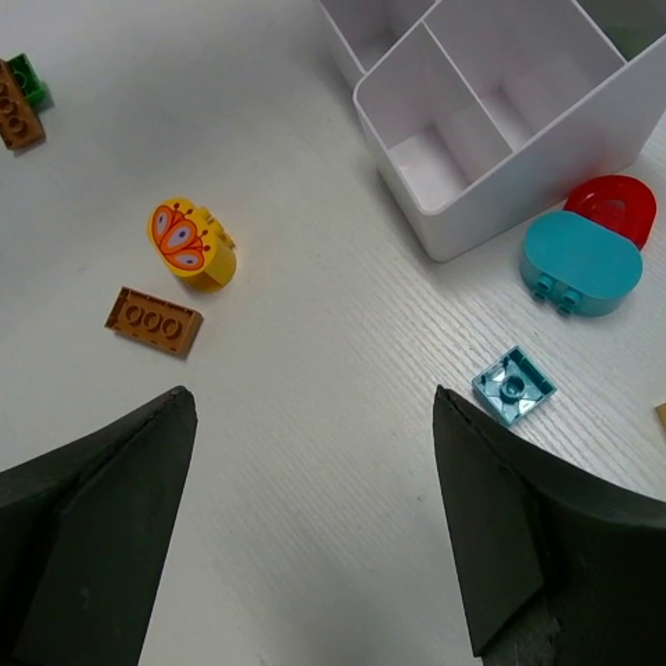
| the round yellow lego seen at (189, 239) L/R of the jaws | Left. |
| the small cyan lego seen at (512, 387) depth along approach from the gripper tips | 8.9 cm. |
| jaw tips to the round yellow lego seen at (189, 239) forward along the tool axis | 19.4 cm. |
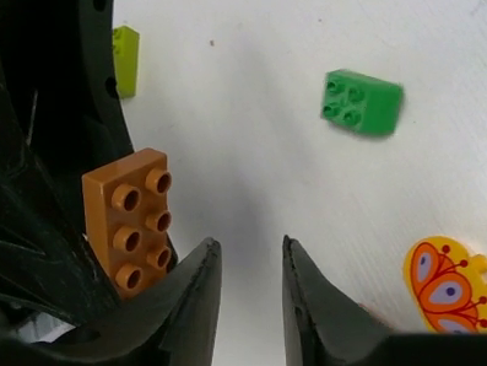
| the green brick seen at (362, 103) L/R of the jaws | Right. |
| the green brick seen at (362, 103) depth along approach from the gripper tips | 16.4 cm. |
| jaw tips to the orange-brown brick seen at (125, 194) forward along the tool axis | 1.7 cm. |
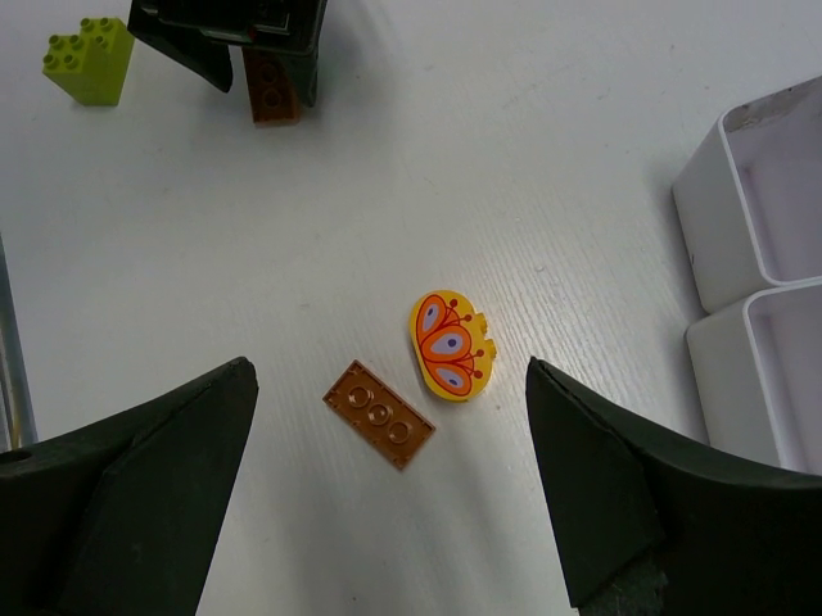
| the green brick seen at (86, 63) L/R of the jaws | Left. |
| the green brick seen at (86, 63) depth along approach from the gripper tips | 28.3 cm. |
